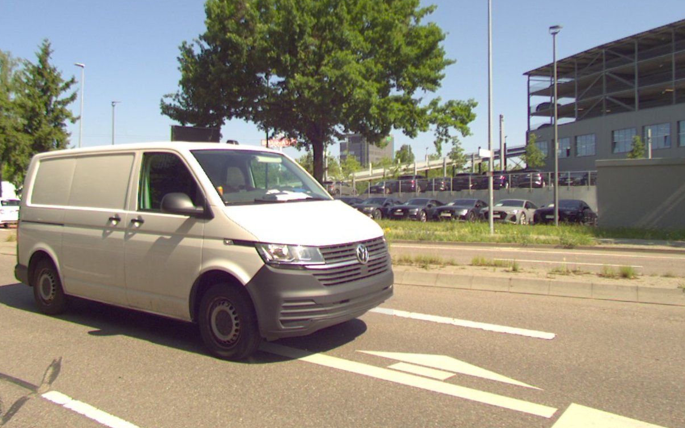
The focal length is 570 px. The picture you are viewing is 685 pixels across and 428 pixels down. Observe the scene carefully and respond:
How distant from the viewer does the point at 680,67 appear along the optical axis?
248 ft

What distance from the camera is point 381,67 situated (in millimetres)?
28262

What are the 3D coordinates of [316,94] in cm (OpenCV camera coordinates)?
(-108, -461, 2234)

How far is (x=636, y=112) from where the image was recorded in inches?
2979

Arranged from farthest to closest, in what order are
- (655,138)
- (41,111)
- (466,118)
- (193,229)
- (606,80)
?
(606,80) > (655,138) > (41,111) > (466,118) > (193,229)

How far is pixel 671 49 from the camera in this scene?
81.3 metres

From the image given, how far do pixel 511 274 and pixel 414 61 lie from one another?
17290mm

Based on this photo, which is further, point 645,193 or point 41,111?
point 41,111

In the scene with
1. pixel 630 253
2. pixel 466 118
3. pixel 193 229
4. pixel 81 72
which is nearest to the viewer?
pixel 193 229

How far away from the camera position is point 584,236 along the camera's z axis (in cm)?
2060

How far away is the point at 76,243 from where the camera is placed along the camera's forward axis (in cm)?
596

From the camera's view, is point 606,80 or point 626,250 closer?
point 626,250

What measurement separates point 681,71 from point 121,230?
9103 centimetres

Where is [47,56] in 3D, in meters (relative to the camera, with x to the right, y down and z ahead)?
(-23.87, -12.37, 43.87)

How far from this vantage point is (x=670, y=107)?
2777 inches

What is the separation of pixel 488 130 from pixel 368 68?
5.51 meters

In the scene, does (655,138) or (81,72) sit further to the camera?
(655,138)

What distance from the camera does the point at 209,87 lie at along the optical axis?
25306mm

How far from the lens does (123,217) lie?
557 centimetres

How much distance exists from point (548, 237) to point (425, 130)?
11708 mm

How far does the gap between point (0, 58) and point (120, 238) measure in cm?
5761

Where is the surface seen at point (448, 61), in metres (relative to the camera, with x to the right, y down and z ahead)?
(4.69, -6.58, 25.07)

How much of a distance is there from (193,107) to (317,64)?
313 inches
